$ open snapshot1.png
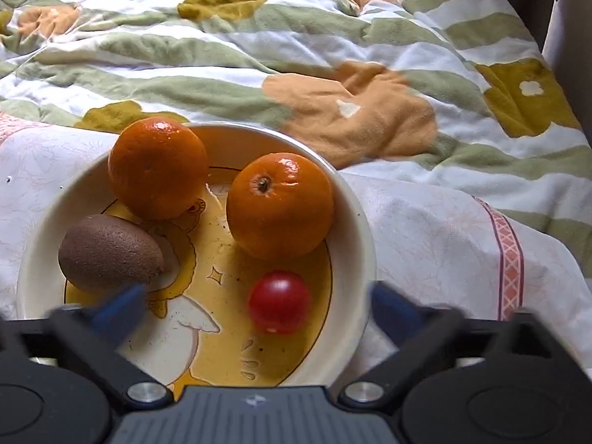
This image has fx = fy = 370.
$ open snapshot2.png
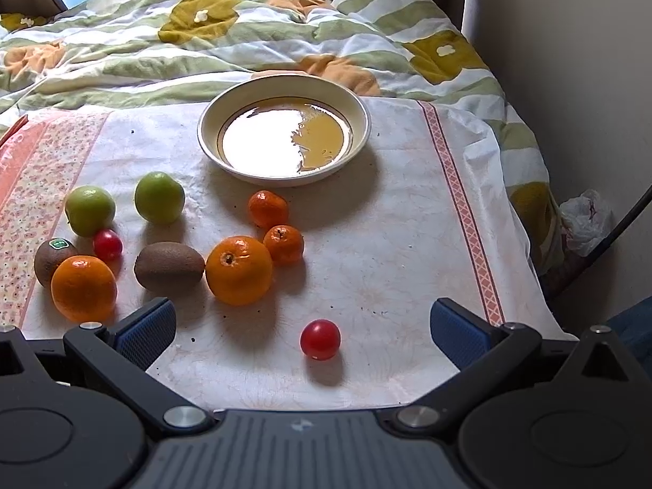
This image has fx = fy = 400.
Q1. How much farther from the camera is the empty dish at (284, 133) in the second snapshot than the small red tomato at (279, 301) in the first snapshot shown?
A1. 31.1 cm

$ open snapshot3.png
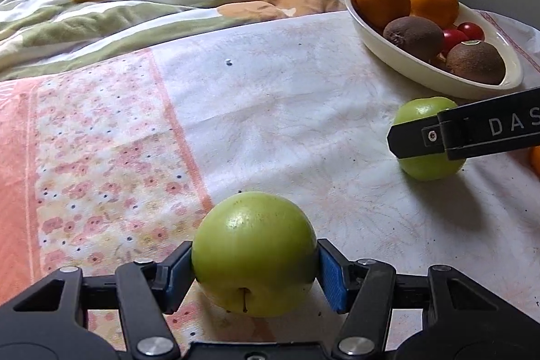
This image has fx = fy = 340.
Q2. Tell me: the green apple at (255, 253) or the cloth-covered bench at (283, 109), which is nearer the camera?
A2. the green apple

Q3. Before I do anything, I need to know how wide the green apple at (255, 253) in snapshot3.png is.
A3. 4.9 cm

